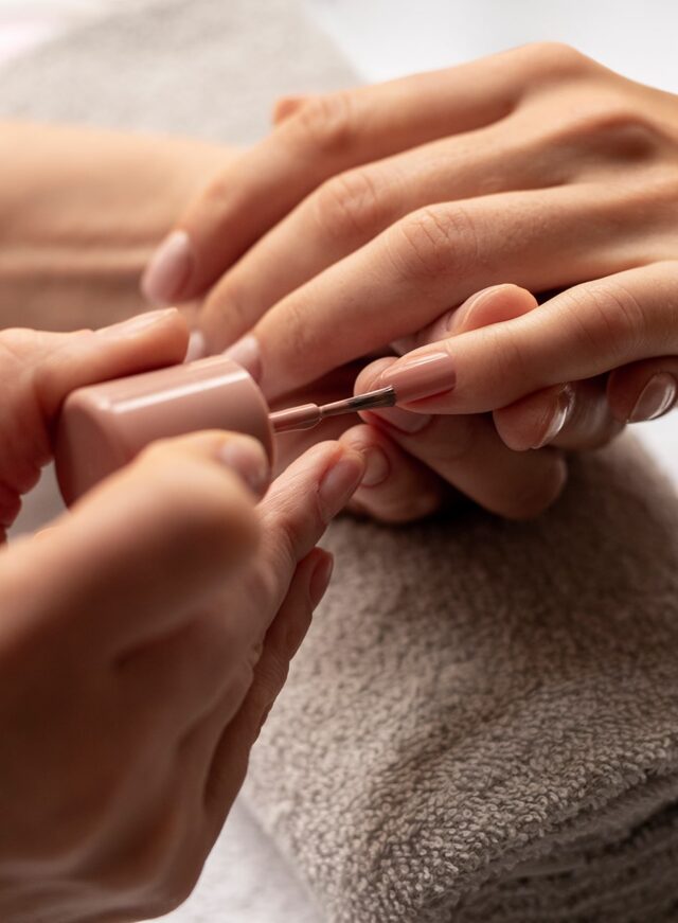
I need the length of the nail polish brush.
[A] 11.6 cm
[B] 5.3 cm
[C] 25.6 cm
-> B
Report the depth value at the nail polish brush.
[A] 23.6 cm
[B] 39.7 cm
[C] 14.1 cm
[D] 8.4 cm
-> A
